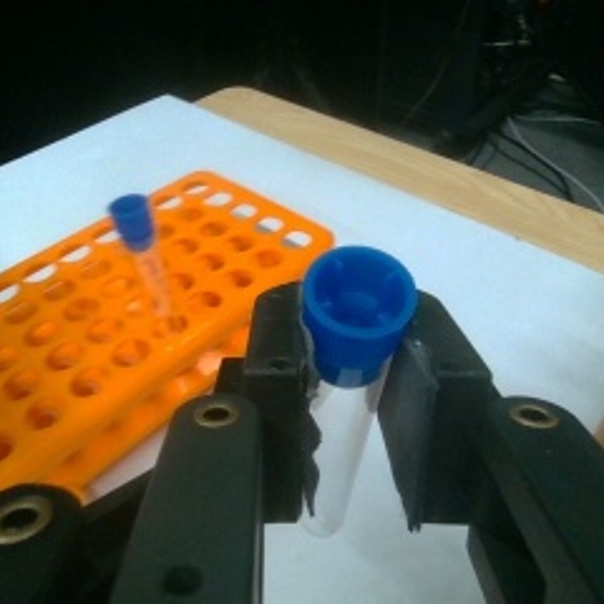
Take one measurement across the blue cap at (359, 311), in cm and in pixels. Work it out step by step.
True size: about 2.1 cm
Endpoints: (359, 247), (359, 383)
Size in the image = 383 - 247 = 136 px
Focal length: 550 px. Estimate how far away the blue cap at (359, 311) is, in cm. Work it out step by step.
Distance = focal length * true size / size in the image = 550 * 2.1 / 136 = 8.5 cm
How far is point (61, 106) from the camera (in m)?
1.119
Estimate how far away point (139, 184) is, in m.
0.455
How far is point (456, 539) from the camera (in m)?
0.232
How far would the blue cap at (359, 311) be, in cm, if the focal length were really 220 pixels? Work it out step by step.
Distance = focal length * true size / size in the image = 220 * 2.1 / 136 = 3.4 cm
